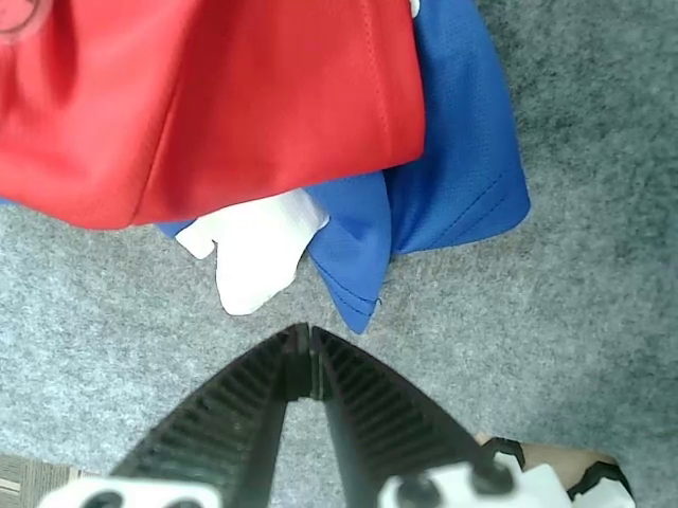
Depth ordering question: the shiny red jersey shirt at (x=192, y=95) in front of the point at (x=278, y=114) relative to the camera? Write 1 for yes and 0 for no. 1
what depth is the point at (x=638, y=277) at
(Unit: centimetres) 21.9 cm.
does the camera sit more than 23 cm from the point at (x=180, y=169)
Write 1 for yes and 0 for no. 0
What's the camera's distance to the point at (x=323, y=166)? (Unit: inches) 5.9 in.
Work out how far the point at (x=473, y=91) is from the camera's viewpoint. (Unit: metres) 0.167 m.
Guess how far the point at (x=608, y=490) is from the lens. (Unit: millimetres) 244 mm.
